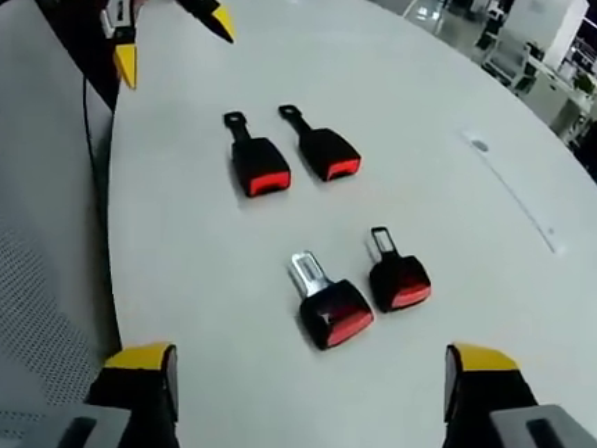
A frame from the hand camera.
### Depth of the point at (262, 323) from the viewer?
24.1cm.

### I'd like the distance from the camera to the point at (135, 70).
23.2cm.

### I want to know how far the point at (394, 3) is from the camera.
120.9cm.

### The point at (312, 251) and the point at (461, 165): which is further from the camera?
The point at (461, 165).

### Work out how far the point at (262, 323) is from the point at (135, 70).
27.4cm.

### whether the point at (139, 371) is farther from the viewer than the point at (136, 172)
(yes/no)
No.

